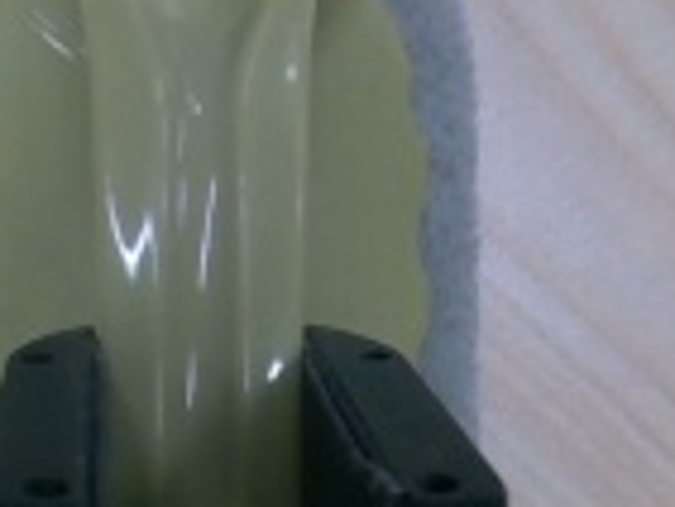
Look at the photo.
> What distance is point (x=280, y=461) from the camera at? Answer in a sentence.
Point (x=280, y=461) is at a depth of 9.6 centimeters.
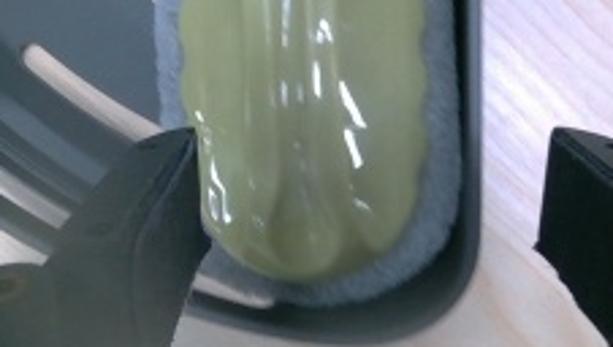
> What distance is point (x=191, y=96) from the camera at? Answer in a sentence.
Point (x=191, y=96) is at a depth of 14.6 centimeters.
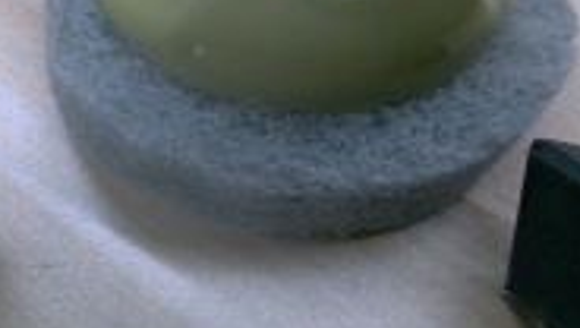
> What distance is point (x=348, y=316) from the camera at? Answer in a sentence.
Point (x=348, y=316) is at a depth of 10.5 centimeters.
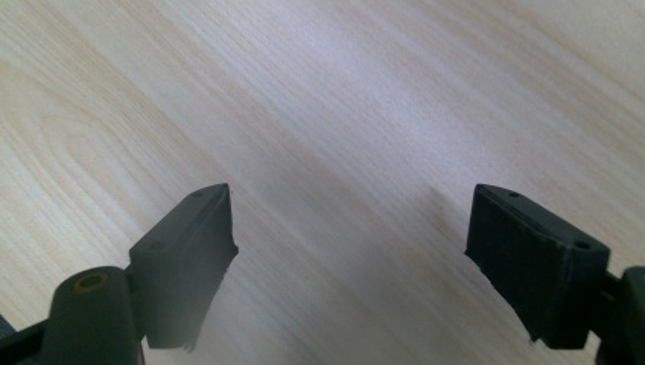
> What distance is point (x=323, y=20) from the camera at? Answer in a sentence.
Point (x=323, y=20) is at a depth of 12.6 centimeters.
